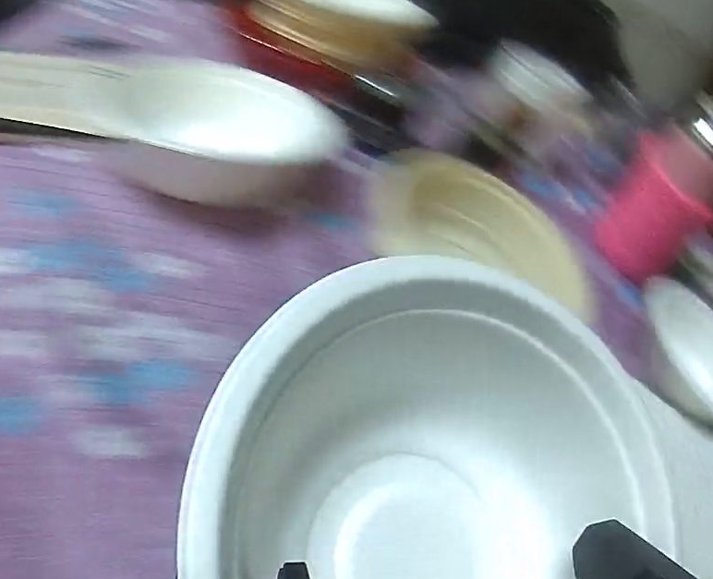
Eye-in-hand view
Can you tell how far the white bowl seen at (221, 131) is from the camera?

I'd say 15.1 inches.

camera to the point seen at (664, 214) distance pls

The point seen at (664, 214) sits about 17.3 inches away.

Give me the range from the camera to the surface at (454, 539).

5.8 inches.

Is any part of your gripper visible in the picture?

Yes, its dark tips are at the bottom.

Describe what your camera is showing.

A blurry view from above shows a round item close to my gripper, with other tableware spread over a purple surface with blue and white patches.

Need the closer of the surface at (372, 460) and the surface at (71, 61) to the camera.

That's the surface at (372, 460).

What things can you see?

I can see white bowls, a cream-coloured dish, a bright pink object, something red and a patterned purple cloth.

